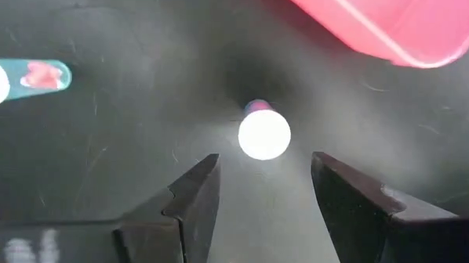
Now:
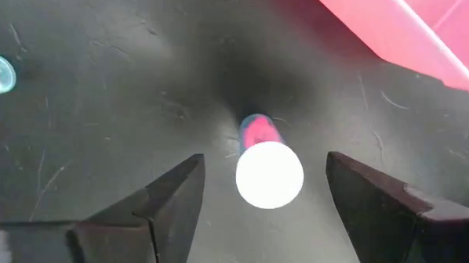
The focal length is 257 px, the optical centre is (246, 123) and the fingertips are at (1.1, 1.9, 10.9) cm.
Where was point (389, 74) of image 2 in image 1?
[368, 64]
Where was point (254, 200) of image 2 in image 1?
[253, 153]
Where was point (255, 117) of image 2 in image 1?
[255, 101]
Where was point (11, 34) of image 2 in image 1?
[70, 45]
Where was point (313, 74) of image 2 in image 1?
[304, 68]
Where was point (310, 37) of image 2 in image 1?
[300, 38]
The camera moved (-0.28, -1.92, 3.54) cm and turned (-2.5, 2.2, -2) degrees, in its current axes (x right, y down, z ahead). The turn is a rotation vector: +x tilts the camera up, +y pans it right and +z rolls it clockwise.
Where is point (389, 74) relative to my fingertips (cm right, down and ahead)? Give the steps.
In image 1: (368, 64)
Lens distortion: small
With the camera's turn undone = (368, 64) rotated by (2.5, -2.2, 2) degrees = (359, 57)
Parallax in x = 359 - 389 = -30 px
Pixels from centre = 359 - 246 = 113 px
Depth = (focal length * move right - pixels from centre * move ahead) / parallax = (257 * (-0.28) - 113 * 3.54) / (-30) = (-71.96 - 400.02) / (-30) = -471.98 / (-30) = 15.7 cm
Right of the camera = (x - centre x) * depth / focal length = (389 - 246) * 15.7 / 257 = 8.7 cm
Down from the camera = (y - centre y) * depth / focal length = (74 - 123) * 15.7 / 257 = -3.0 cm
Offset = (right, down, depth) - fingertips = (8.7, -3.0, 15.7) - (1.1, 1.9, 10.9) = (7.6, -4.9, 4.8) cm
Between the fingers? no
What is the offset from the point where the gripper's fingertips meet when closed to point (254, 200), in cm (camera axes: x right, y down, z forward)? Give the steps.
In image 1: (253, 153)
Lens distortion: small
With the camera's turn undone = (253, 153) rotated by (2.5, -2.2, 2) degrees = (242, 142)
Parallax in y = 142 - 200 = -58 px
Pixels from centre = 142 - 123 = 19 px
Depth = (focal length * move down - pixels from centre * move ahead) / parallax = (257 * (-1.92) - 19 * 3.54) / (-58) = (-493.44 - 67.26) / (-58) = -560.7 / (-58) = 9.7 cm
Right of the camera = (x - centre x) * depth / focal length = (254 - 246) * 9.7 / 257 = 0.3 cm
Down from the camera = (y - centre y) * depth / focal length = (200 - 123) * 9.7 / 257 = 2.9 cm
Offset = (right, down, depth) - fingertips = (0.3, 2.9, 9.7) - (1.1, 1.9, 10.9) = (-0.8, 1.0, -1.2) cm
Between the fingers? yes
